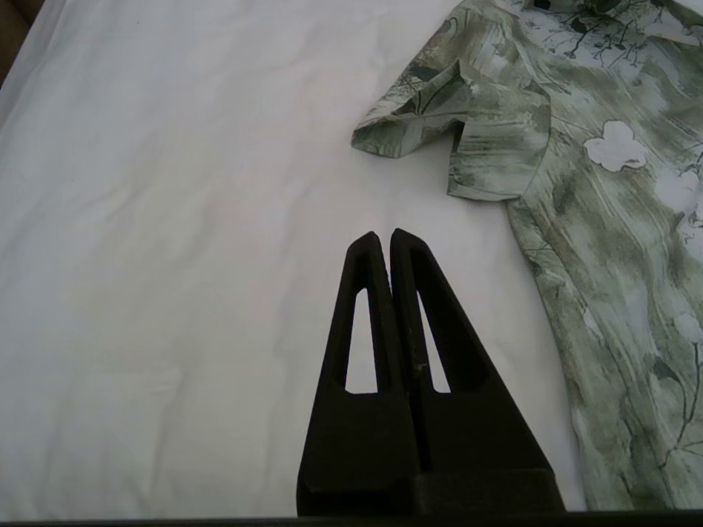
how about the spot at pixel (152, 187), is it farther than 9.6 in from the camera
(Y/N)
Y
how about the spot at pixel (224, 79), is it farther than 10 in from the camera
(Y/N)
Y
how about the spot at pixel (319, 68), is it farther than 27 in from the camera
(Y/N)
N
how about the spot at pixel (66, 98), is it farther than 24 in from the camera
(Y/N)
N
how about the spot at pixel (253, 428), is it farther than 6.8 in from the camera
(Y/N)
Y
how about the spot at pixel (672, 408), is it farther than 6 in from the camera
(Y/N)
Y
